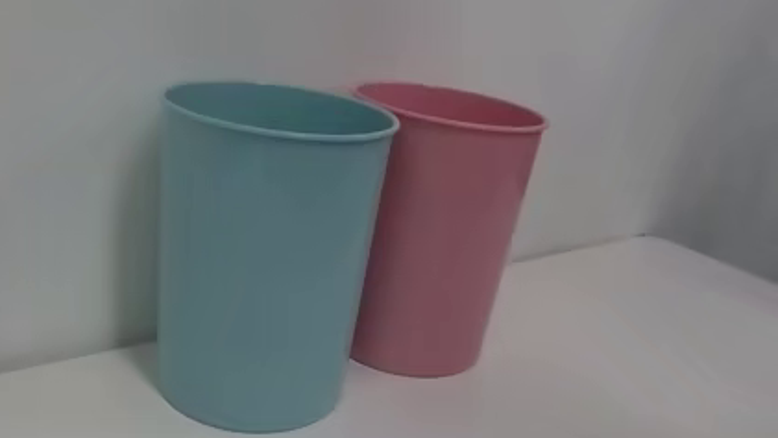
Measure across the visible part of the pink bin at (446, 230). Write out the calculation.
Actual size ≈ 26.0 cm
Opposite edges: (447, 376), (451, 90)
Size in pixels = √((451 − 447)² + (376 − 90)²) = 286 px
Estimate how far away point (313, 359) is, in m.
0.511
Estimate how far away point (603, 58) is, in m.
0.834
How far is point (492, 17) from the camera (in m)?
0.705
